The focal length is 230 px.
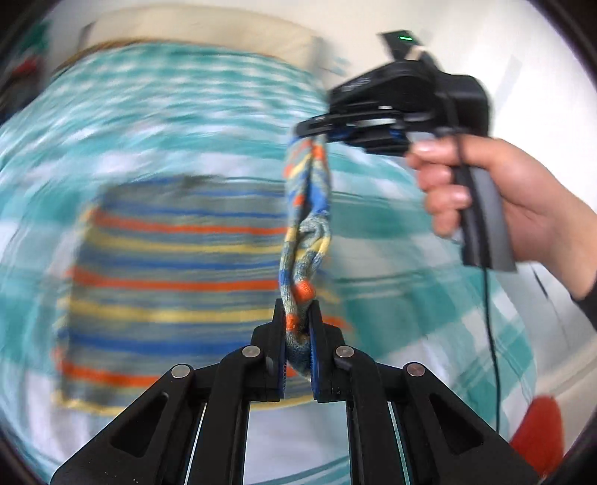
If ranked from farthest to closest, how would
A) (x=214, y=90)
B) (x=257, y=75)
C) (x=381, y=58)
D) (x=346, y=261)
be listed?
(x=381, y=58) → (x=257, y=75) → (x=214, y=90) → (x=346, y=261)

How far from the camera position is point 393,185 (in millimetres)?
497

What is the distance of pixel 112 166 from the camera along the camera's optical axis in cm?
25.1

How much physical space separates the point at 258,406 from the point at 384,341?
0.14 m

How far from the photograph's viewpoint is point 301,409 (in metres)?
0.14

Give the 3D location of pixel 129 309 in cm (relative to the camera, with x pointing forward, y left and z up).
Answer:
(14.8, 13.6, -5.0)

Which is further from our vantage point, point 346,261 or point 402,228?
point 402,228

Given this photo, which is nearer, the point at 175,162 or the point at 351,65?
the point at 175,162

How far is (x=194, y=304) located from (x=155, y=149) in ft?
0.96

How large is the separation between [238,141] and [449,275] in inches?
18.35

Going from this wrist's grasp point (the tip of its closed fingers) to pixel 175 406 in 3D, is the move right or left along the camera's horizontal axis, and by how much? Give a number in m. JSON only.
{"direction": "left", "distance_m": 0.034}

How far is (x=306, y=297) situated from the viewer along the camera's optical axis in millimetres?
112

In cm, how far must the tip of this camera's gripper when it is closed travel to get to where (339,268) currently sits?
14.5

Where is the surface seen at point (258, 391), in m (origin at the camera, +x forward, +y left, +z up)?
(0.064, 0.012, -0.047)

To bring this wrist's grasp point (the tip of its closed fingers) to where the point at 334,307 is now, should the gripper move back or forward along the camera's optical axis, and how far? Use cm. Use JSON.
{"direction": "forward", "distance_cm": 9.3}

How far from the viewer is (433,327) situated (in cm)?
25.4

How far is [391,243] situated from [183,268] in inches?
11.75

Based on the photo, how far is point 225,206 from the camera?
0.27 metres

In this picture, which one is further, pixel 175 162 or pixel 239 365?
pixel 175 162

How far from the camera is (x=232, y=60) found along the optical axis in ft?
3.04

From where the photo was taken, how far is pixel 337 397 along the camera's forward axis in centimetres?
6.3

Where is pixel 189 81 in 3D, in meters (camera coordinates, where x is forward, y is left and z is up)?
(0.758, 0.479, 0.750)

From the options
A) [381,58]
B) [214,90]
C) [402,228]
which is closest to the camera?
[402,228]

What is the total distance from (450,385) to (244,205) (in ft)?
1.13

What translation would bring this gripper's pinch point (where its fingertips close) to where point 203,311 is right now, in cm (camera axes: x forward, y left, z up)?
(4.5, 7.6, -1.8)

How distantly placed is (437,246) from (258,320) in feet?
1.20

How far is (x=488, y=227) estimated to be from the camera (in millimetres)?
103
